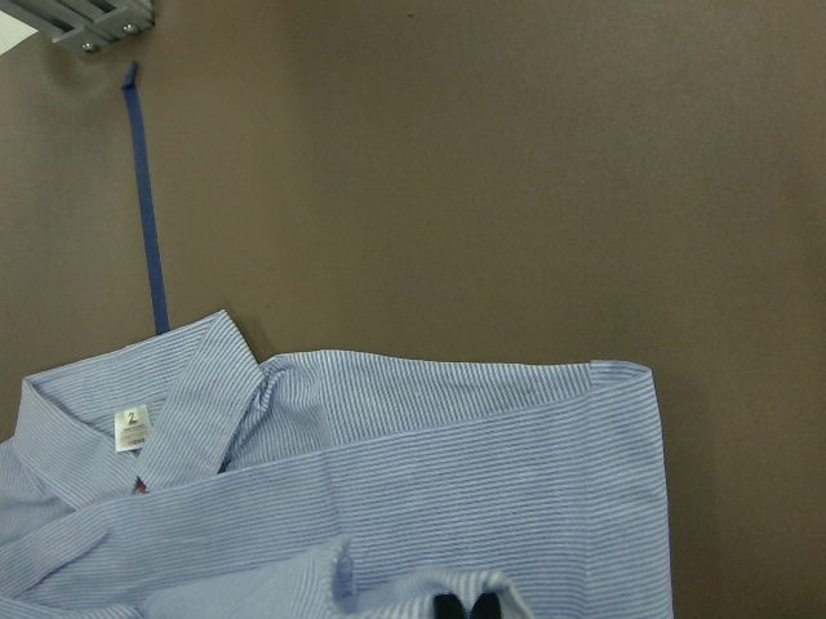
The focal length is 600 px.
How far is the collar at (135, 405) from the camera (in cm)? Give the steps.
Real size ≈ 8.7 cm
Edges: (117, 350), (163, 486)
Size in pixels = √((163 − 117)² + (486 − 350)²) = 144 px
Depth = focal length × real size / size in pixels = 600 × 8.7 / 144 = 36.2 cm
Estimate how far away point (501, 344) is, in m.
0.289
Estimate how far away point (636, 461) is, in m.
0.259
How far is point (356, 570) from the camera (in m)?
0.303
